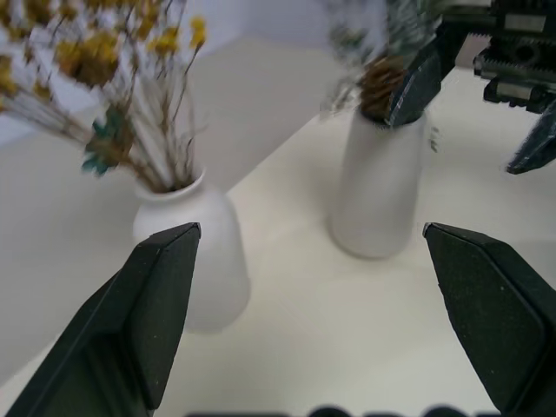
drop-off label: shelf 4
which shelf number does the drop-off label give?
shelf 4
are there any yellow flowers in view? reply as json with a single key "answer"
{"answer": "yes"}
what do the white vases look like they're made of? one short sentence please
they look like they're made of ceramic.
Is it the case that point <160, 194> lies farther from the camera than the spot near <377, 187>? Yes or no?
No.
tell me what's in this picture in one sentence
two white vases holding dried-looking plants stand on a pale surface, with dark gripper fingers in the foreground and another dark gripper-like device at the upper right.
